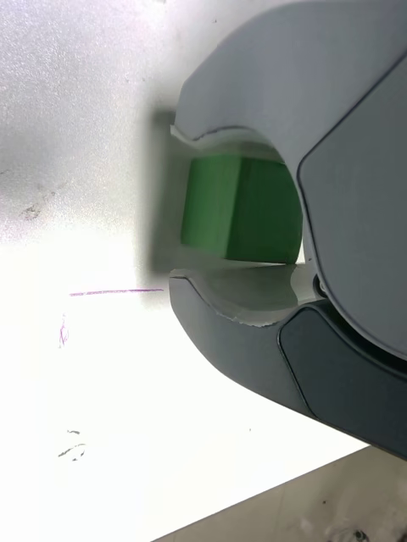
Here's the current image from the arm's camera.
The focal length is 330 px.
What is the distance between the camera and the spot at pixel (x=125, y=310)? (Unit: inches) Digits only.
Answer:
6.1
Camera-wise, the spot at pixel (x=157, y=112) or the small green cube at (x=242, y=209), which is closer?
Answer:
small green cube at (x=242, y=209)
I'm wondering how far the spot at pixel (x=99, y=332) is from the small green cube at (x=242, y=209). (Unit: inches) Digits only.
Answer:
3.4
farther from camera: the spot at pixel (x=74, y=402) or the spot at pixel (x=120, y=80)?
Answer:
spot at pixel (x=74, y=402)
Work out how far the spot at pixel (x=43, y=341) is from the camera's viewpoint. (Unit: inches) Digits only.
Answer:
5.5
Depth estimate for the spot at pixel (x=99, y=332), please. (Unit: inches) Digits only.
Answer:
6.0
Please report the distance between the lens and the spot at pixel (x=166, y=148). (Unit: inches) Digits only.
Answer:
5.8
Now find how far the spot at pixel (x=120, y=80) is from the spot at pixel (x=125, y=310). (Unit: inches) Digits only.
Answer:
3.8
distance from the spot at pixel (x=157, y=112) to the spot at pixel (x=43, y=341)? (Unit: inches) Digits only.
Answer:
4.3
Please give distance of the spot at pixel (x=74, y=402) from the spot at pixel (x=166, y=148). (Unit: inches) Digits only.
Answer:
4.9
